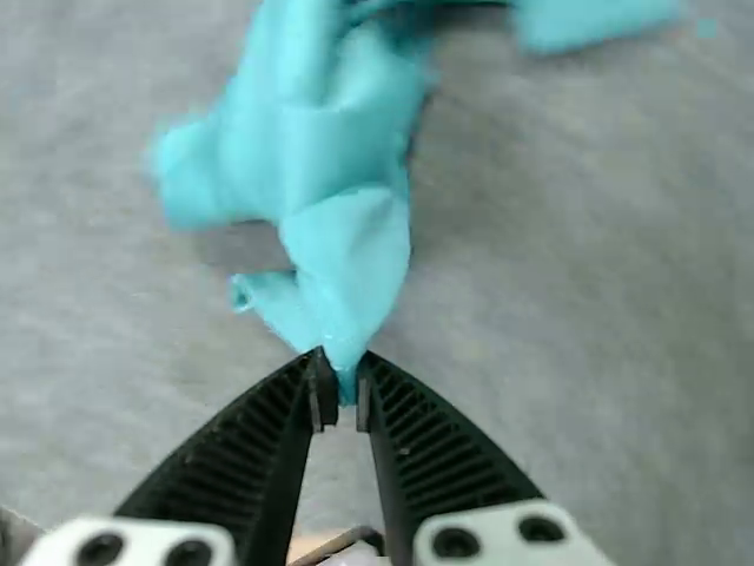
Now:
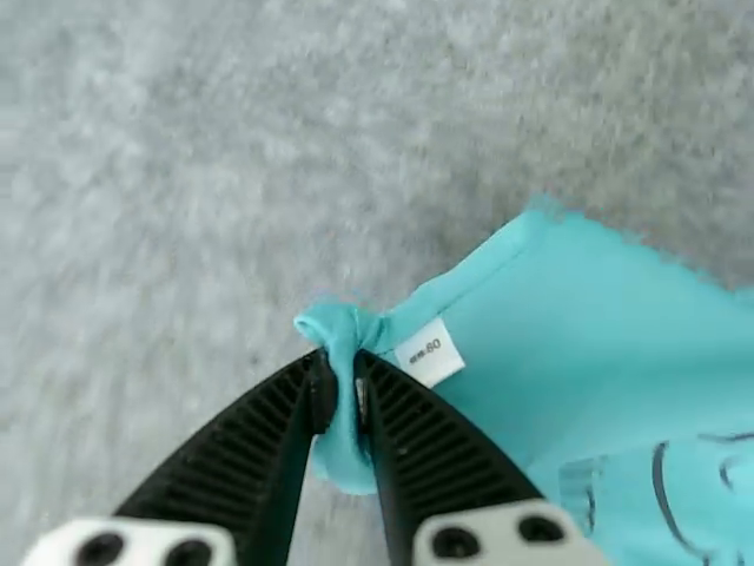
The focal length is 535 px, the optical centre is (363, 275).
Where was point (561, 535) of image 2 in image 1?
on the gripper
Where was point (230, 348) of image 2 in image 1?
[555, 93]
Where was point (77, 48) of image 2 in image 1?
out of view
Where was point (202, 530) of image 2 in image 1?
on the gripper
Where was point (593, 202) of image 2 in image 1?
out of view
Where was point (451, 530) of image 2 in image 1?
on the gripper
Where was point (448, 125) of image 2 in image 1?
out of view
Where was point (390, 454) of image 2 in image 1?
on the gripper
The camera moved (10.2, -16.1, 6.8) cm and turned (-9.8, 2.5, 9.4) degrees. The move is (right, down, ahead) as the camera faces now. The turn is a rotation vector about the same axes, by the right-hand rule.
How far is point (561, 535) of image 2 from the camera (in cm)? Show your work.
Match in image 1: it moves with the camera, so can't triangulate
Depth by eye ≈ 7.4 cm
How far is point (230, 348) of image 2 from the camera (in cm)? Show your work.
Match in image 1: (555, 93)
Lens distortion: small
With the camera's turn undone = (555, 93) rotated by (9.8, -2.5, -9.4) degrees = (502, -43)
Parallax in y = -43 - 348 = -391 px
Pixels from centre = -43 - 275 = -318 px
Depth = (focal length · move down - pixels from centre · move ahead) / parallax = (535 · (-16.1) - (-318) · 6.8) / (-391) = (-8613.5 - (-2162.4)) / (-391) = -6451.1 / (-391) = 16.5 cm
